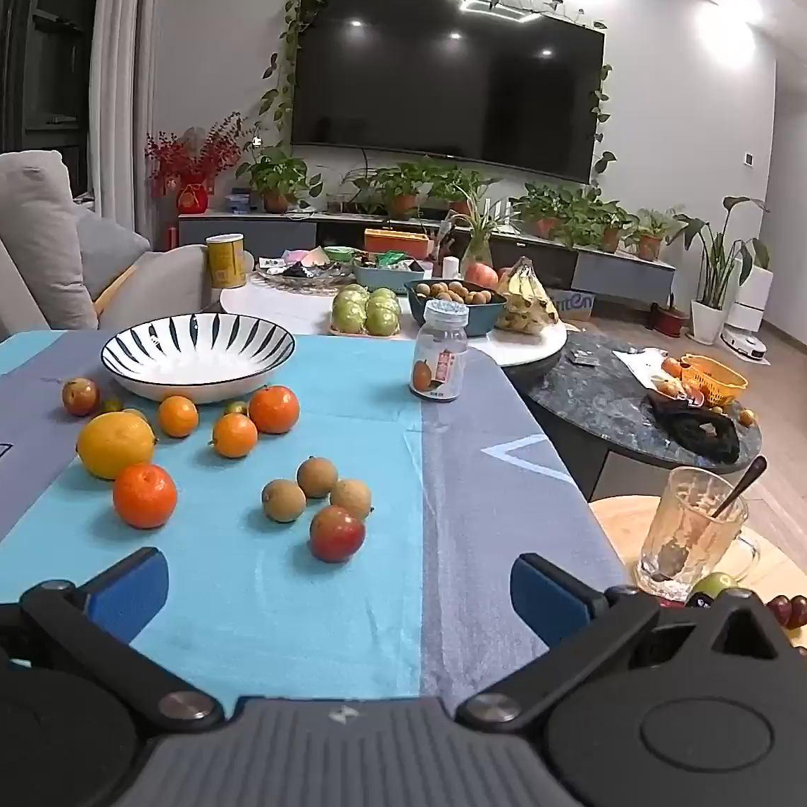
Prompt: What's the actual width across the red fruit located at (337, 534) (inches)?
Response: 1.2 inches.

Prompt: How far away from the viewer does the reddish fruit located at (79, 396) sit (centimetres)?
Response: 40.3 centimetres.

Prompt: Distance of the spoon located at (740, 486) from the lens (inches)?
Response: 15.1 inches.

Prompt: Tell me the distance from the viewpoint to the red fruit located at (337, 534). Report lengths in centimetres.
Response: 28.3 centimetres.

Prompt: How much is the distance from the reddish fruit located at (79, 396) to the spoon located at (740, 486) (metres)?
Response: 0.601 metres.

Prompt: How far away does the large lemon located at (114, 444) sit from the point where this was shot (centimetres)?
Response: 32.4 centimetres.

